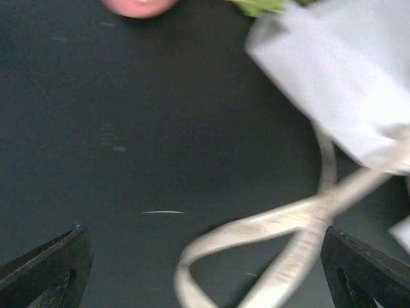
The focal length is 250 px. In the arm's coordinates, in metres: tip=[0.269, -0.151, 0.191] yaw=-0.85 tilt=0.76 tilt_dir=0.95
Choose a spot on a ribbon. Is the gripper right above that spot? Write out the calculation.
Ribbon: at (269, 221)
Spot straight below the gripper: (243, 236)
Error right in the image ≈ 0.027 m
Error up in the image ≈ 0.015 m
Image right, in the arm's axes = (cos(yaw), sin(yaw)) = (cos(-0.85), sin(-0.85)) = (0.660, -0.751)
Image up, in the arm's axes = (-sin(yaw), cos(yaw)) = (0.751, 0.660)
Move = error right × image right + error up × image up = 0.027 × (0.660, -0.751) + 0.015 × (0.751, 0.660) = (0.029, -0.010) m
New position = tip + move = (0.269, -0.151) + (0.029, -0.010) = (0.298, -0.161) m
Distance to move = √(0.029² + (-0.010)²) = 0.031 m
Lined up (within 0.02 m)? 0.031 ≥ 0.02, so no
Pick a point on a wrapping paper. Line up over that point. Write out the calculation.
Wrapping paper: at (346, 84)
Spot straight below the gripper: (243, 236)
Error right in the image ≈ 0.103 m
Error up in the image ≈ 0.135 m
Image right, in the arm's axes = (cos(yaw), sin(yaw)) = (cos(-0.85), sin(-0.85)) = (0.660, -0.751)
Image up, in the arm's axes = (-sin(yaw), cos(yaw)) = (0.751, 0.660)
Move = error right × image right + error up × image up = 0.103 × (0.660, -0.751) + 0.135 × (0.751, 0.660) = (0.169, 0.012) m
New position = tip + move = (0.269, -0.151) + (0.169, 0.012) = (0.438, -0.139) m
Distance to move = √(0.169² + 0.012²) = 0.169 m
Lined up already (within 0.02 m)? 0.169 ≥ 0.02, so no
